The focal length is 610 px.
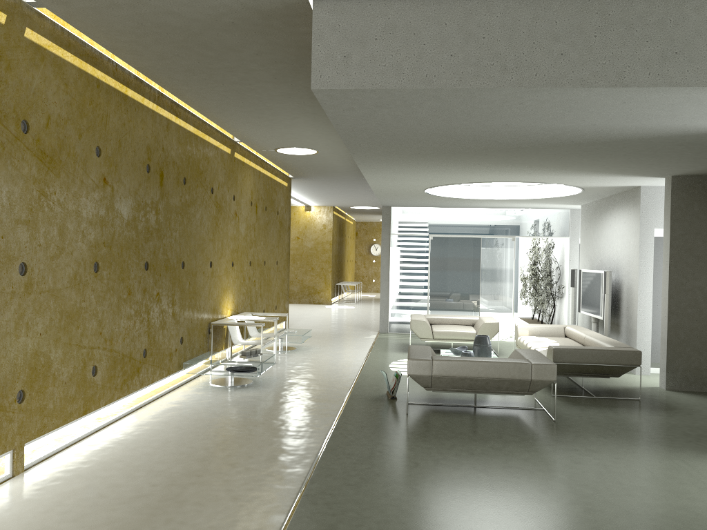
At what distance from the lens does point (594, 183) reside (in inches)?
340

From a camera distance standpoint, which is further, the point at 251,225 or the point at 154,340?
the point at 251,225

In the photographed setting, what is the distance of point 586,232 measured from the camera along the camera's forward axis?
1144 centimetres

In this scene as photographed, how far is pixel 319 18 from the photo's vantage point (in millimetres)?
4075

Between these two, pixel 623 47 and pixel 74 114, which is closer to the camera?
pixel 623 47

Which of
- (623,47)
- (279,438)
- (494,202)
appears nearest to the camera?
(623,47)

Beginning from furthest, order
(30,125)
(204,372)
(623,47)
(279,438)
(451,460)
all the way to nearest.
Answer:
(204,372) → (279,438) → (451,460) → (30,125) → (623,47)

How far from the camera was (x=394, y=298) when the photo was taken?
13060 mm

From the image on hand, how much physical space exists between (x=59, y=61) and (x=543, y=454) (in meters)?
4.93

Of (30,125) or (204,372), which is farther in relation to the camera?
(204,372)

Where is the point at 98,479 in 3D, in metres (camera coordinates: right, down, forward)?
(-1.78, 1.49, 4.26)

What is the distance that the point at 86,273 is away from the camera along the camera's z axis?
16.9 ft

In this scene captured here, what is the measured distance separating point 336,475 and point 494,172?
184 inches

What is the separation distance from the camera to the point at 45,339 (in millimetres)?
4595

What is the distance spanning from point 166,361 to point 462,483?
3841 mm

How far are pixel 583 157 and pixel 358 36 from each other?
3.46m

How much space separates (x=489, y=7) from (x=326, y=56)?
3.61ft

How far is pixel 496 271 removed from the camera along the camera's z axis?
1281cm

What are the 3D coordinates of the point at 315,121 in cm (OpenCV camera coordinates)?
(-49, -182, 778)

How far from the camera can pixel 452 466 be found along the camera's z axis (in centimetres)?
468

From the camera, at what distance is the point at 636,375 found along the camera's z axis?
8676 mm

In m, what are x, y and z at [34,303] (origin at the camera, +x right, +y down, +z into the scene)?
(-2.32, 0.28, 4.45)

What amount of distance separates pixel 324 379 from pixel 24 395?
4.11 metres
